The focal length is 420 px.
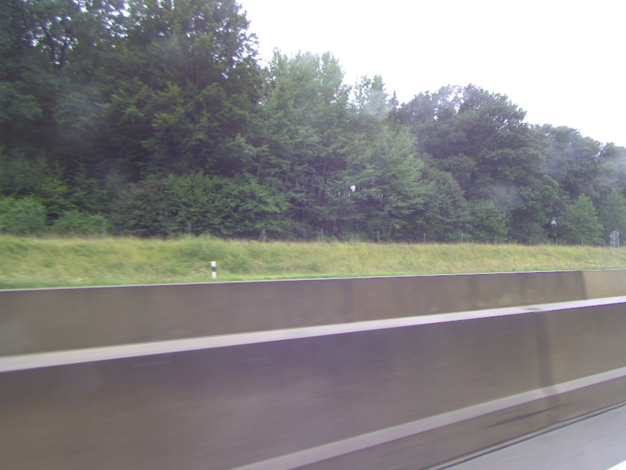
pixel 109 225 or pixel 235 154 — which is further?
pixel 235 154

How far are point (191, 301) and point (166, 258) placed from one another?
21357mm

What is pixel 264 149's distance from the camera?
43515 millimetres

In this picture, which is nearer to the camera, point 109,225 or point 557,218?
point 109,225

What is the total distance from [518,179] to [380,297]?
214 ft

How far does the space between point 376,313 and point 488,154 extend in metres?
59.4

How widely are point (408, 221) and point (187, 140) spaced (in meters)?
26.0

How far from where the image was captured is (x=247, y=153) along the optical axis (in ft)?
139

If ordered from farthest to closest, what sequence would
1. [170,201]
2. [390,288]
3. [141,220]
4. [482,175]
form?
[482,175], [170,201], [141,220], [390,288]

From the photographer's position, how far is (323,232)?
4460cm

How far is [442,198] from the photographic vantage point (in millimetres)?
51304

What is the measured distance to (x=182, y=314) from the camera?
16.0 feet

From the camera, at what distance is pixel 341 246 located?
31.7 meters

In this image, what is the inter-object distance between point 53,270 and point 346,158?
2906 centimetres

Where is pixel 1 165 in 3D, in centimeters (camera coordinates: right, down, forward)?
(-2497, -534, 3489)

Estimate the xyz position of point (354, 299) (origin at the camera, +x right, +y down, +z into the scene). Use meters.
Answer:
(0.61, 0.90, 5.99)

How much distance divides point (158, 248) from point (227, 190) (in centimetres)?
1330

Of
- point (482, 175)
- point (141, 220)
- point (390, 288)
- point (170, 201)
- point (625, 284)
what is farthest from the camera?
point (482, 175)

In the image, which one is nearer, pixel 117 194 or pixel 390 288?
pixel 390 288

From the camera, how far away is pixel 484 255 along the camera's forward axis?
3724cm

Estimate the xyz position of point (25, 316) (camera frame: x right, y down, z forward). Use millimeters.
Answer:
(-2787, 763, 4200)

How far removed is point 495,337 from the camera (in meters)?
3.12

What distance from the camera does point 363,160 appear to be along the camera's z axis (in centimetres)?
4374
